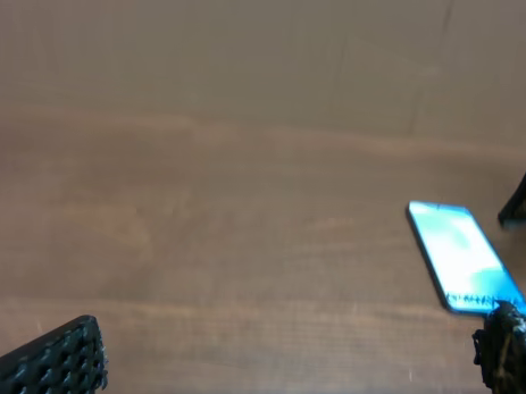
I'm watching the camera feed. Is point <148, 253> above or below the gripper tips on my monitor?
above
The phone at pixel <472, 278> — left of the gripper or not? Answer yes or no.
no
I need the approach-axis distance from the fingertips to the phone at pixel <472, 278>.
202 mm
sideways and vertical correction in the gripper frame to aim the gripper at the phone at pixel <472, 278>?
right 173 mm, then down 136 mm
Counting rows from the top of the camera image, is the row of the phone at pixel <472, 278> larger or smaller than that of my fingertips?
smaller
